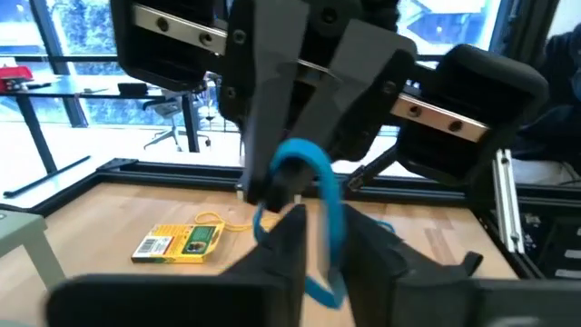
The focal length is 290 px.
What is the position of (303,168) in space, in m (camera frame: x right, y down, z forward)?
(0.003, 0.001, 0.084)

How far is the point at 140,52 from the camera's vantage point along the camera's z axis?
0.472 ft

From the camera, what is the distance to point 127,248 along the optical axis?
16.51 inches

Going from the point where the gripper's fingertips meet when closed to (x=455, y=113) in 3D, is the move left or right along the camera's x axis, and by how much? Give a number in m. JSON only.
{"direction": "right", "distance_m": 0.065}

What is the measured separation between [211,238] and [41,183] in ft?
8.758

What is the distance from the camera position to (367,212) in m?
0.500

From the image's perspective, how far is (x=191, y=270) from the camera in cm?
38.2

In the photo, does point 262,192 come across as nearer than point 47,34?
Yes

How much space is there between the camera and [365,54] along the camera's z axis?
0.358 feet

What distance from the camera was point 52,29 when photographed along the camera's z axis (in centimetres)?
316.1

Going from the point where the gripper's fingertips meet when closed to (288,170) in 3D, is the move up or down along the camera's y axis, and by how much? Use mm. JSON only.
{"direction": "up", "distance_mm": 18}

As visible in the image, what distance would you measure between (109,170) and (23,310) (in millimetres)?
335

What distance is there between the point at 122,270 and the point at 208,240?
113 millimetres

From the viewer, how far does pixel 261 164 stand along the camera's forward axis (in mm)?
82

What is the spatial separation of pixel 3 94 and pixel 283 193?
2679 millimetres

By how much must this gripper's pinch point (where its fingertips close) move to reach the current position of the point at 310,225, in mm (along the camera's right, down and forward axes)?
(17, 74, 355)

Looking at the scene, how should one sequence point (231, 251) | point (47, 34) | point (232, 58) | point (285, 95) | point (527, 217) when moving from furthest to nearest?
point (47, 34), point (527, 217), point (231, 251), point (232, 58), point (285, 95)

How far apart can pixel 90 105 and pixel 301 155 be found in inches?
163.08

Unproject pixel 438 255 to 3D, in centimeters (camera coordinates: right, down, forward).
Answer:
(19.9, 12.3, 40.2)

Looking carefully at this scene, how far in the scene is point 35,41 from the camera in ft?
10.559

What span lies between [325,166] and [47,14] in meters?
4.327

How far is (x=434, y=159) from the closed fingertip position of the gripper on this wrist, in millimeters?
79

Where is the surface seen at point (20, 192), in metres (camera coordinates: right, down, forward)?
(-2.035, 0.191, 2.171)

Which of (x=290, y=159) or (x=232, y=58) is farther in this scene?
(x=232, y=58)

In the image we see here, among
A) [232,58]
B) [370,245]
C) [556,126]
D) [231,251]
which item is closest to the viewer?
[370,245]

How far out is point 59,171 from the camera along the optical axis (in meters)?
2.491

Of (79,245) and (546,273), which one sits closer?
(79,245)
